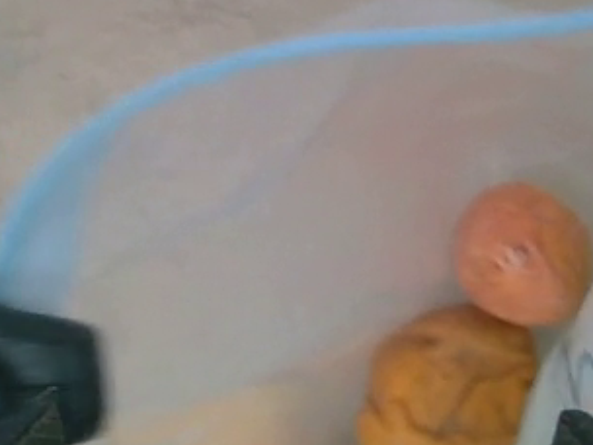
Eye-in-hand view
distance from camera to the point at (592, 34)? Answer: 38.8 cm
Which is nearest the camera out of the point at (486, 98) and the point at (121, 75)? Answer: the point at (486, 98)
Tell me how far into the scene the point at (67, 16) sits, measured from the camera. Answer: 54.7 cm
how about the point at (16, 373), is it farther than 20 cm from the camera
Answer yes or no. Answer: no
